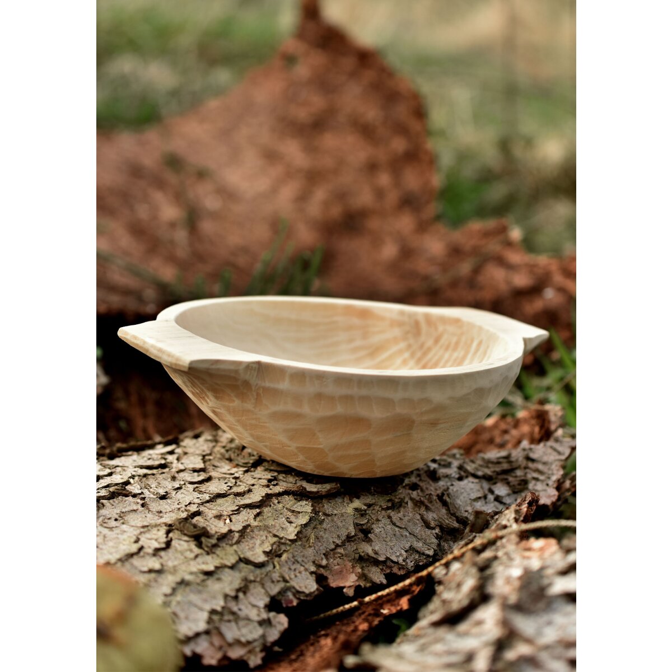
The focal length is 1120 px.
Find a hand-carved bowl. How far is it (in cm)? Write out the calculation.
Location: (337, 373)
Opposite edges: (119, 333), (508, 387)
Span in the image = √((508 - 119)² + (387 - 333)²) = 393 px
Actual span ≈ 29.0 cm
Depth = focal length × actual span / span in the image = 1120 × 29.0 / 393 = 82.6 cm
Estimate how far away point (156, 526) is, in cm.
81.1
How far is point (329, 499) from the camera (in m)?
0.859
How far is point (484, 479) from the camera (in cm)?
95.1
